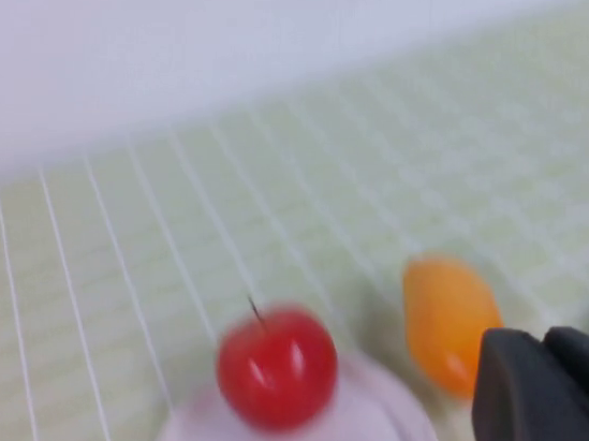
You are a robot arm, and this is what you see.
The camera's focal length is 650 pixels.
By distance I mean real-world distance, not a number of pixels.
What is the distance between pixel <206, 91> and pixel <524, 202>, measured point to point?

Straight line: 37.5 centimetres.

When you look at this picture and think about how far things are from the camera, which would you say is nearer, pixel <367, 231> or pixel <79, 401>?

Pixel <79, 401> sits closer.

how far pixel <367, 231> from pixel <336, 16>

My estimate is 29.9 centimetres.

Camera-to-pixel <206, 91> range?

The depth is 76.1 centimetres.

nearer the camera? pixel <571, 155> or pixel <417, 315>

Pixel <417, 315>.

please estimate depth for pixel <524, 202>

It's roughly 61.1 centimetres from the lens.

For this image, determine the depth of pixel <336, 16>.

It's 77.2 centimetres away.

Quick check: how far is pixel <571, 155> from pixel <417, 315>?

Close to 31.3 centimetres.

